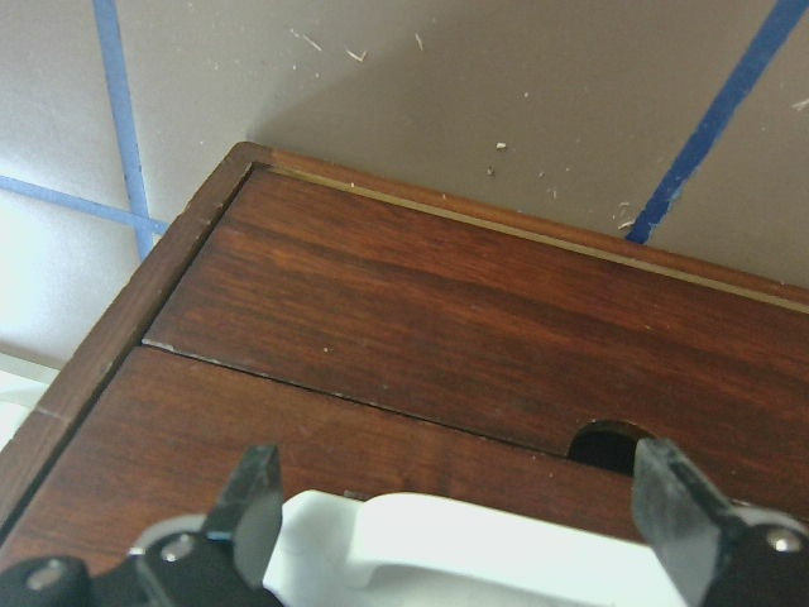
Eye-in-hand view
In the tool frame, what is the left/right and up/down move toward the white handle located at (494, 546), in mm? The sideways and vertical offset from the gripper's axis to the white handle located at (494, 546) is 13 mm right and 41 mm down.
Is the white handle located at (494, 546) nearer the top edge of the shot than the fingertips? No.
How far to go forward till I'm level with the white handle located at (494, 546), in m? About 0.016 m along the axis.
